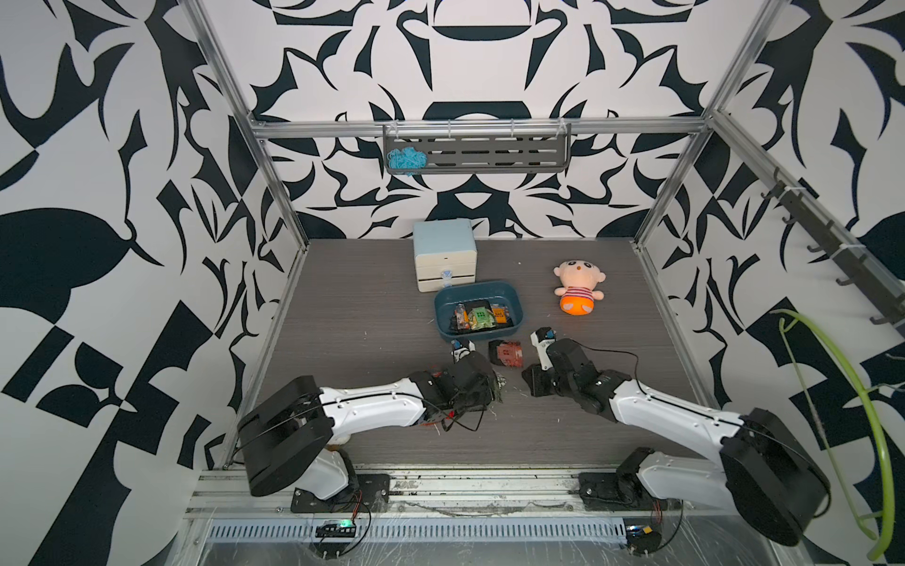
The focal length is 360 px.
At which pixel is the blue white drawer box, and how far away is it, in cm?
(446, 249), 98.5 cm
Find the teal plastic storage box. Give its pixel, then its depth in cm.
(490, 290), 106.1 cm
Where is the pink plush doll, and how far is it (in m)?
(579, 278), 1.026 m
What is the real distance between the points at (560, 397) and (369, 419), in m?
0.554
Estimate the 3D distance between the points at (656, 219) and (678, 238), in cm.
11.6
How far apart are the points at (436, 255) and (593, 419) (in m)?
0.561
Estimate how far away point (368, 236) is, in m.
1.252
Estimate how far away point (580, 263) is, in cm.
104.4
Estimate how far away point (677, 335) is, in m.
1.047
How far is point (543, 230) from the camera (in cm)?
124.6
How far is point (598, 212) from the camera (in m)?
1.180
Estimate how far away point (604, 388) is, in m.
0.622
